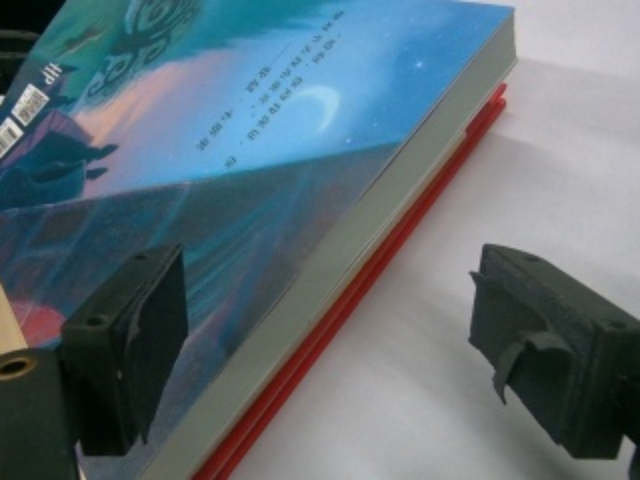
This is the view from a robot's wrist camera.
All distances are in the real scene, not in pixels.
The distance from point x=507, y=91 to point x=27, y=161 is 217 mm.
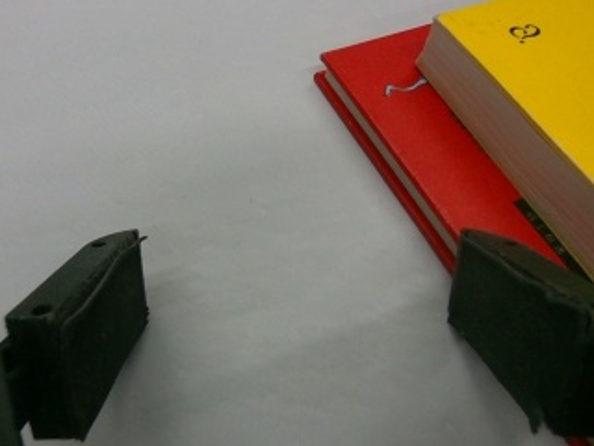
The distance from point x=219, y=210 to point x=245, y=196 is 9 mm.
